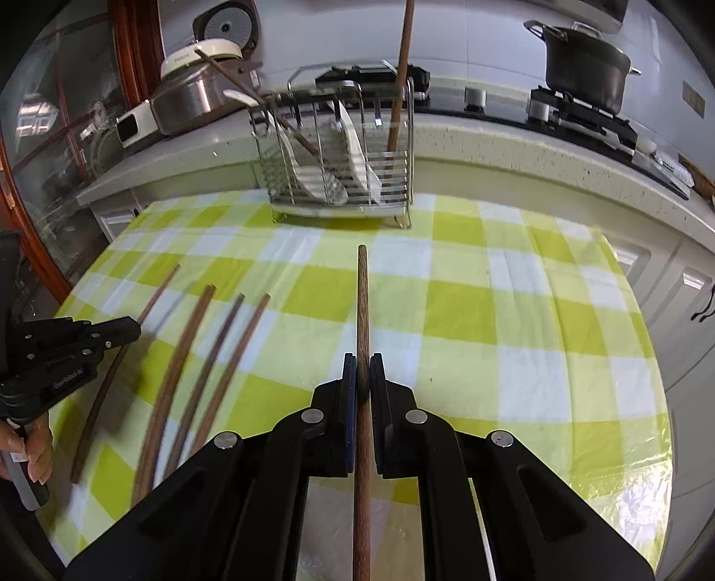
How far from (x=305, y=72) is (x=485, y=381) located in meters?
0.983

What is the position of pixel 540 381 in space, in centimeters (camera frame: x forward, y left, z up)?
(15.8, -12.9, -6.1)

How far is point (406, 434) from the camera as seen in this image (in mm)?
70

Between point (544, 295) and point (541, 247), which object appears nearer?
point (544, 295)

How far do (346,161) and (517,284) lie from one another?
19.4 cm

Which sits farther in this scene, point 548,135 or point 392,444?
point 548,135

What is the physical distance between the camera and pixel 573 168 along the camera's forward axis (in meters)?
0.224

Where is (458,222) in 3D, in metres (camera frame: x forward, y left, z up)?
(0.290, -0.111, 0.083)

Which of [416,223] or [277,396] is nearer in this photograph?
[277,396]

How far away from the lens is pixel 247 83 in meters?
0.578

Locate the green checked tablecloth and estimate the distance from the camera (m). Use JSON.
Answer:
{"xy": [491, 313], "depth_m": 0.202}

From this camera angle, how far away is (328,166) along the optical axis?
0.242m

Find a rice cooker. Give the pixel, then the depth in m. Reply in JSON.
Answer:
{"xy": [196, 85], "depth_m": 0.443}

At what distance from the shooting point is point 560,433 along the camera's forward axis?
0.424 ft

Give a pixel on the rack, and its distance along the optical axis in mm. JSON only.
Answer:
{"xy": [339, 156], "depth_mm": 233}

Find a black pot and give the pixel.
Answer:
[586,67]

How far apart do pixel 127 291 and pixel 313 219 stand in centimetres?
26.4

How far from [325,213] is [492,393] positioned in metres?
0.223

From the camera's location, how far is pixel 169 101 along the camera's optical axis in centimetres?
44.4

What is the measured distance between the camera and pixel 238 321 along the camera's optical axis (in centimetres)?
21.6

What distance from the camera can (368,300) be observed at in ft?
0.727
